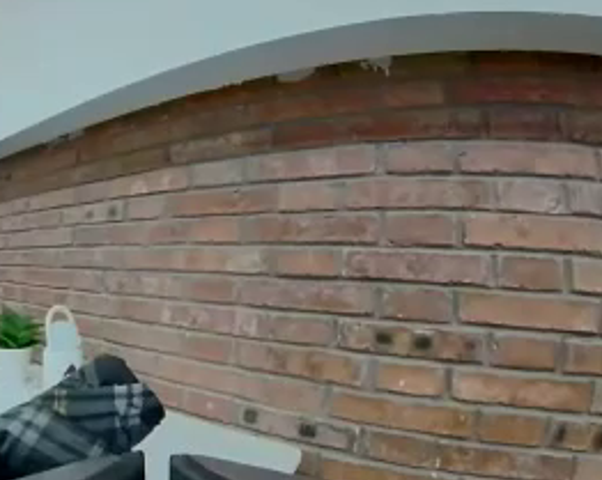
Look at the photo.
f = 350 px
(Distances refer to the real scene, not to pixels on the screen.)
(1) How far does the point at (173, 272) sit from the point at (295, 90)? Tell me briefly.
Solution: The distance is about 45.2 cm.
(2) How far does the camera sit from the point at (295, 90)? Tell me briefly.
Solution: Approximately 69.9 cm.
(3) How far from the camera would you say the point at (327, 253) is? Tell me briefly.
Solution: I'd say 64.6 cm.
